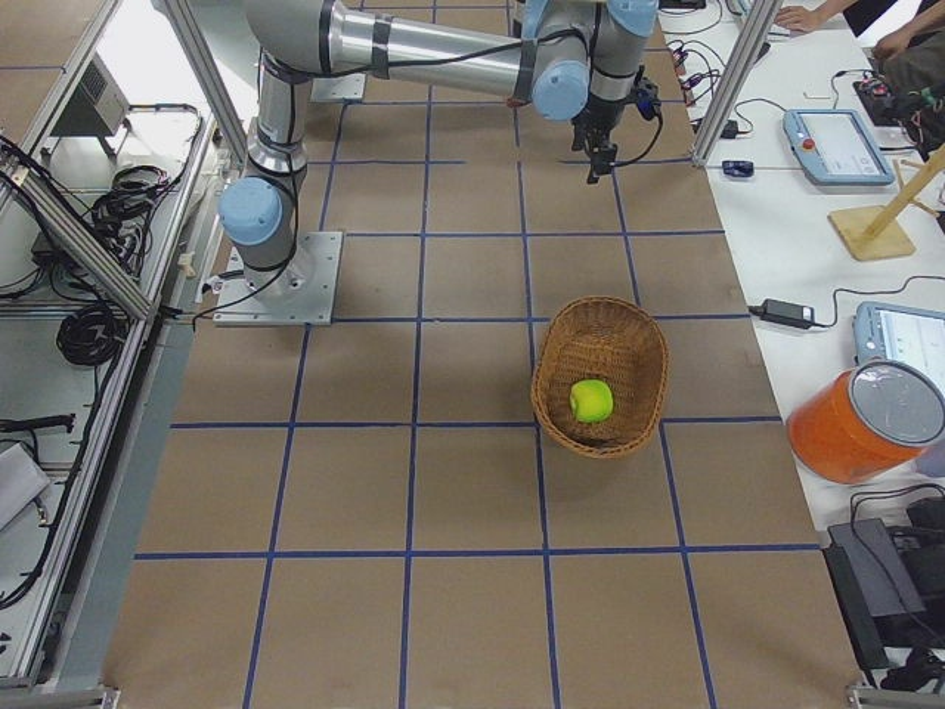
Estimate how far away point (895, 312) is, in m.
1.231
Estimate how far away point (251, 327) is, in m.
1.175
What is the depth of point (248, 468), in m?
1.024
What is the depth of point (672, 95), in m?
1.562
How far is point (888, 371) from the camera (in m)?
0.973
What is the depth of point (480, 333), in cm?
116.5
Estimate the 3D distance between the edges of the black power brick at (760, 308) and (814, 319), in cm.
12.2
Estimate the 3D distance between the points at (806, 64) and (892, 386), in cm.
132.3
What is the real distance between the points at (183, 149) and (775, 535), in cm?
261.1
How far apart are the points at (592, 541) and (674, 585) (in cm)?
14.8
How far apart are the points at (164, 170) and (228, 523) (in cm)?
192.5
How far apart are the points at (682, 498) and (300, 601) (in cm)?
69.4
